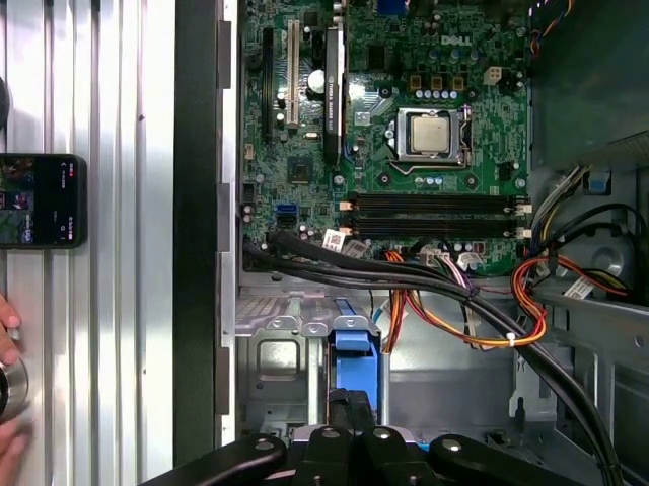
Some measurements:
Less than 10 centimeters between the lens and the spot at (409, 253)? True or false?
False
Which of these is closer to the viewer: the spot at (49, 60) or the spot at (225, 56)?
The spot at (225, 56)
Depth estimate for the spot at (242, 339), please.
35.1 centimeters
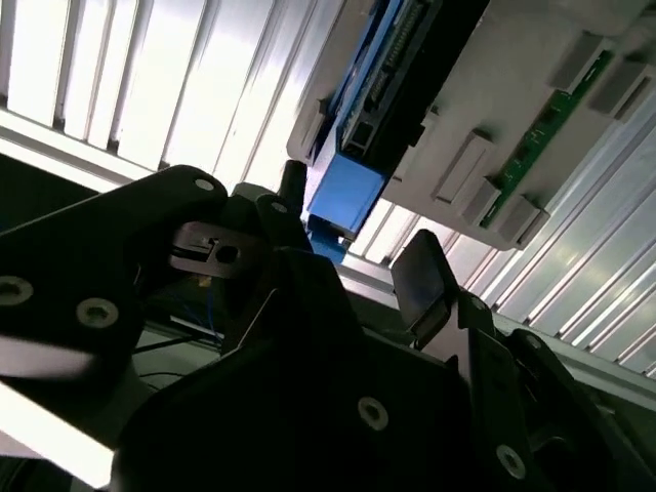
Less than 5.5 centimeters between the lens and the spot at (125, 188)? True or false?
False
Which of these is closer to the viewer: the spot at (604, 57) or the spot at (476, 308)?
The spot at (476, 308)
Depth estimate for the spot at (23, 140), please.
30.1 centimeters
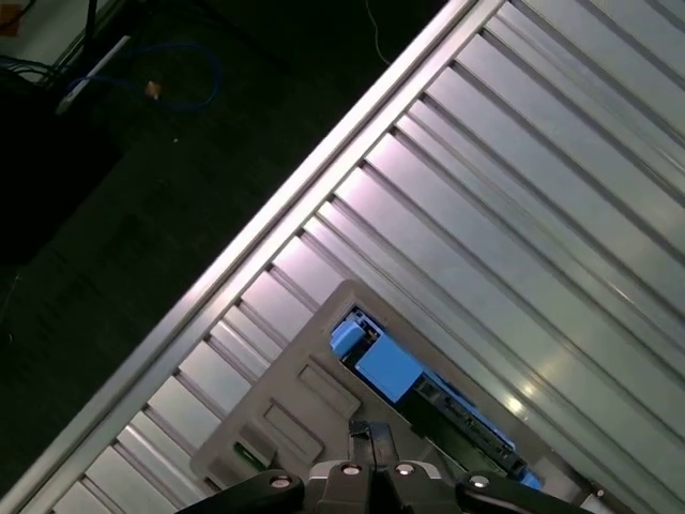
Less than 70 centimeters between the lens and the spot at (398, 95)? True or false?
True
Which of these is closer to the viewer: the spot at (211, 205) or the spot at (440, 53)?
The spot at (440, 53)
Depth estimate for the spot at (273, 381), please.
34.7 centimeters
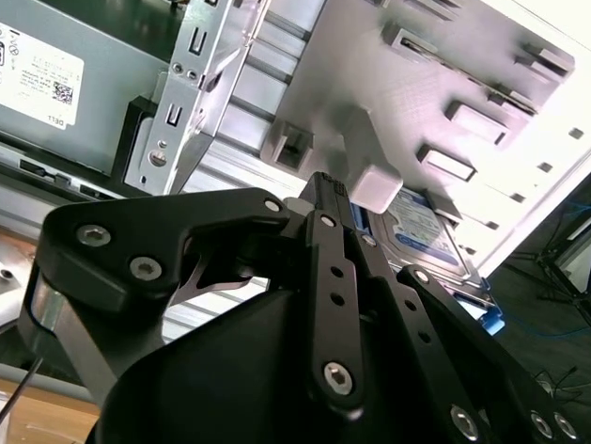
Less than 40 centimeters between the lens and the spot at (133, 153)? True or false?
True
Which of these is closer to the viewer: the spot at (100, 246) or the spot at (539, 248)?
The spot at (100, 246)
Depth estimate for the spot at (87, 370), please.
7.1 centimeters
